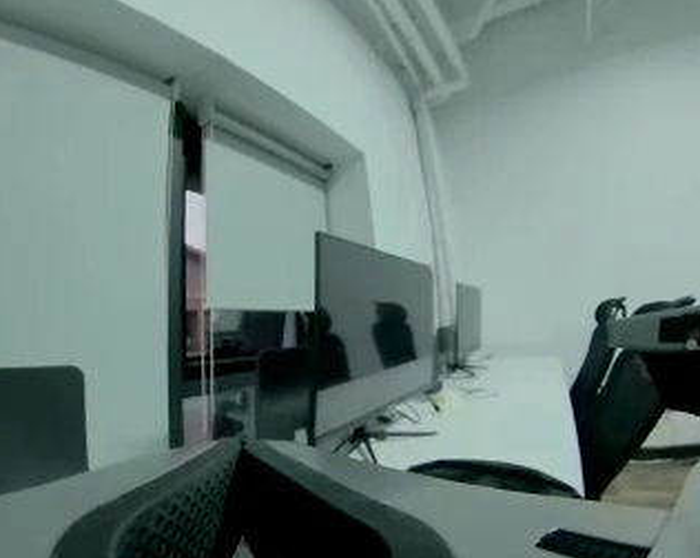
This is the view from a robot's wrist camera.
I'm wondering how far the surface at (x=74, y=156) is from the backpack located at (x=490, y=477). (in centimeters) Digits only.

91.2

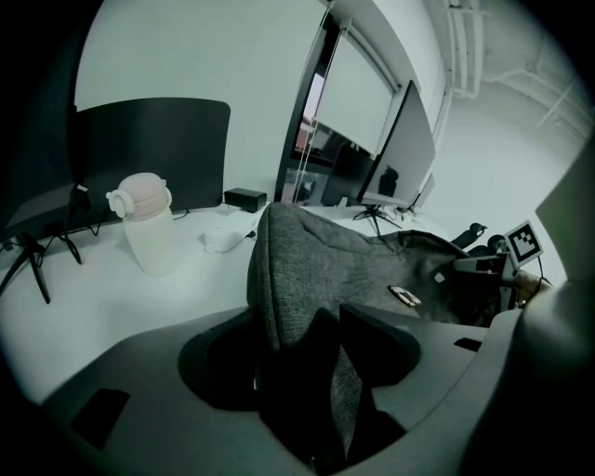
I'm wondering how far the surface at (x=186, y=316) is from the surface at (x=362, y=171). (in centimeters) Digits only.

68.6

